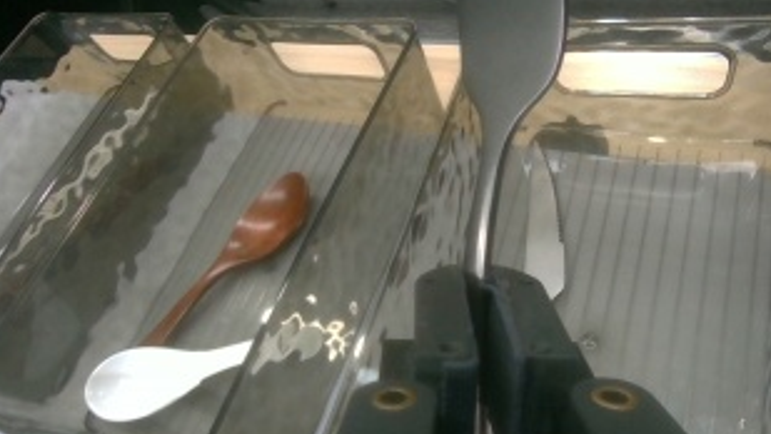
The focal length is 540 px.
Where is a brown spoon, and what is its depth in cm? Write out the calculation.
Location: (253, 235)
Edge pixels: (149, 343), (306, 186)
Span in pixels = √((306 - 149)² + (343 - 186)²) = 222 px
Real span ≈ 13.4 cm
Distance = focal length × real span / span in pixels = 540 × 13.4 / 222 = 32.6 cm
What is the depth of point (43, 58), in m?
0.428
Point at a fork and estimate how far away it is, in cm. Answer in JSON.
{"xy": [505, 48], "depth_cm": 8.6}
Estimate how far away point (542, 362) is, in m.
0.070
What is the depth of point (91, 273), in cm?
32.3
